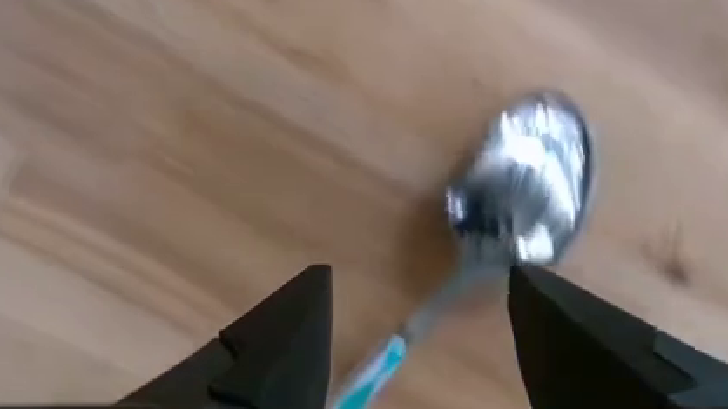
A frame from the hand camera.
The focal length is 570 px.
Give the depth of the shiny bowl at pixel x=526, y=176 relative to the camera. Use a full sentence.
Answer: The shiny bowl at pixel x=526, y=176 sits 0.150 meters from the camera.
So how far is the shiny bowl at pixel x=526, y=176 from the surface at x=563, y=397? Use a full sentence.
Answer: As the crow flies, the shiny bowl at pixel x=526, y=176 to the surface at x=563, y=397 is 0.078 meters.
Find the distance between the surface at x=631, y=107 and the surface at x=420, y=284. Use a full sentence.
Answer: The estimated distance from the surface at x=420, y=284 to the surface at x=631, y=107 is 0.077 meters.
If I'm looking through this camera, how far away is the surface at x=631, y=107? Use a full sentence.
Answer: The surface at x=631, y=107 sits 0.155 meters from the camera.
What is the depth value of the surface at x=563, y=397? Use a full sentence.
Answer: From the viewpoint of this photo, the surface at x=563, y=397 is 0.082 meters away.
